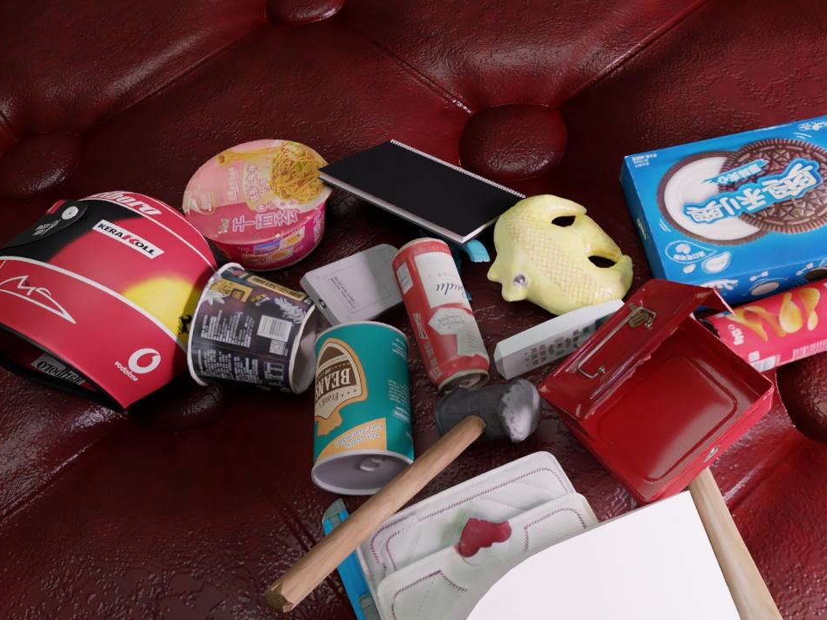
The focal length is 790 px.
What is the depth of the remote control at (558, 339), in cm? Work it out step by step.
Opposite edges: (493, 360), (623, 304)
True size across the view ≈ 14.8 cm
Size in the image = √((623 - 493)² + (360 - 304)²) = 142 px
Distance from the camera = focal length · true size / size in the image = 790 · 14.8 / 142 = 82.3 cm
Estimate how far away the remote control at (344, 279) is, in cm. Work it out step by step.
Opposite edges: (301, 287), (397, 250)
True size across the view ≈ 11.3 cm
Size in the image = √((397 - 301)² + (287 - 250)²) = 103 px
Distance from the camera = focal length · true size / size in the image = 790 · 11.3 / 103 = 86.7 cm
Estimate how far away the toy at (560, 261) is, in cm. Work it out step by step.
Opposite edges: (487, 273), (632, 272)
True size across the view ≈ 16.2 cm
Size in the image = √((632 - 487)² + (273 - 272)²) = 145 px
Distance from the camera = focal length · true size / size in the image = 790 · 16.2 / 145 = 88.3 cm
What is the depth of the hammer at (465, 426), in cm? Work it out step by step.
Opposite edges: (267, 590), (538, 391)
True size across the view ≈ 28.6 cm
Size in the image = √((538 - 267)² + (590 - 391)²) = 336 px
Distance from the camera = focal length · true size / size in the image = 790 · 28.6 / 336 = 67.2 cm
